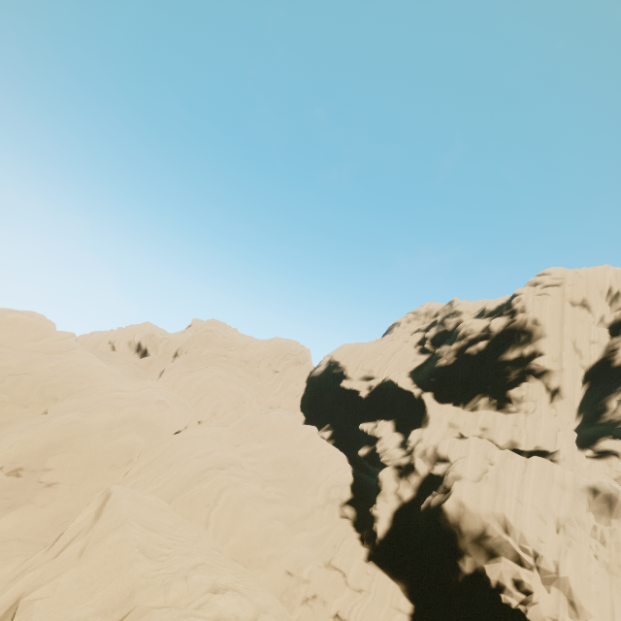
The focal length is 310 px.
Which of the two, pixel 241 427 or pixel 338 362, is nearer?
pixel 241 427

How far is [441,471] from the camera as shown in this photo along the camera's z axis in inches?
995

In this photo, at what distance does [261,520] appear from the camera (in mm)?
24406

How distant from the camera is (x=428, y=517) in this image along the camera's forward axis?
23.4m

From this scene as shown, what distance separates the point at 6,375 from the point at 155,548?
1147 inches

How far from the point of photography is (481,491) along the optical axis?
2184 cm

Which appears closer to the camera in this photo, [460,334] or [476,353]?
[476,353]

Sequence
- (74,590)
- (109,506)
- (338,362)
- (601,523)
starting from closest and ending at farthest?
(74,590) → (109,506) → (601,523) → (338,362)

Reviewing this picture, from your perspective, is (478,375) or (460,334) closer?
(478,375)

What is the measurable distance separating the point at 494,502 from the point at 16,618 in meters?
25.3

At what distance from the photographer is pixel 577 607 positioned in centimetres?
1848

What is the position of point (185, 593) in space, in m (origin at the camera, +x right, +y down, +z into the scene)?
(-2.13, 4.83, 5.30)

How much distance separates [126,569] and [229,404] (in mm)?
34519

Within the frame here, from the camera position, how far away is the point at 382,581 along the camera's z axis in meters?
23.4

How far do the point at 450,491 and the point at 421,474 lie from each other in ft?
11.7

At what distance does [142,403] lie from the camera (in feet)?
89.8

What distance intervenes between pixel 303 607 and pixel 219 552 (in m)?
21.6

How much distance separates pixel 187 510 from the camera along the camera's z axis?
73.1ft

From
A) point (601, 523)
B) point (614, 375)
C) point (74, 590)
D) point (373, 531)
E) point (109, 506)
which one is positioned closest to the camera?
point (74, 590)

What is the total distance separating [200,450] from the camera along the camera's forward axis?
2586 cm

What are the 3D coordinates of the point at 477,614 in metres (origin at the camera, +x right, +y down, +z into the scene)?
(11.12, 20.21, 20.62)

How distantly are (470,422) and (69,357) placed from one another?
37343mm

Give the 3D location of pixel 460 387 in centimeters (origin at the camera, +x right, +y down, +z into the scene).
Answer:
(1545, 795, 3200)
